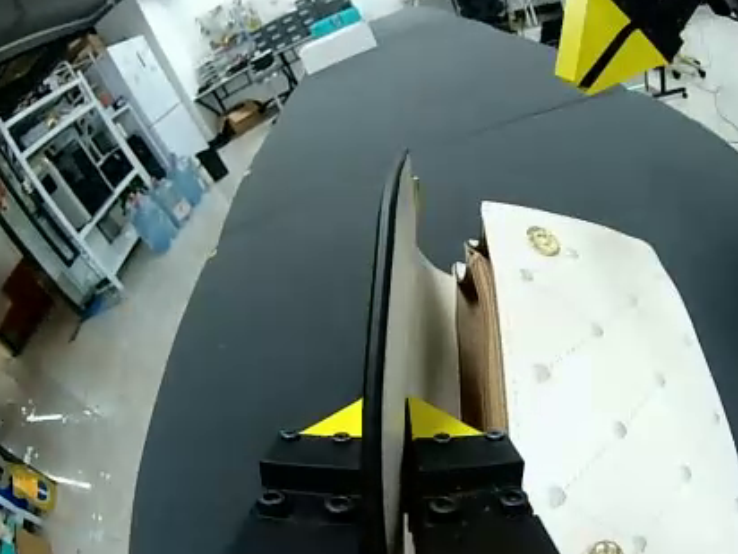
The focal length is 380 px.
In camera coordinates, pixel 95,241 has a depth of 2971mm.
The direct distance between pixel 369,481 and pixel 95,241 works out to 3947mm.
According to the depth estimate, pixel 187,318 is 457mm from the camera.
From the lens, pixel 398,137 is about 569mm away.
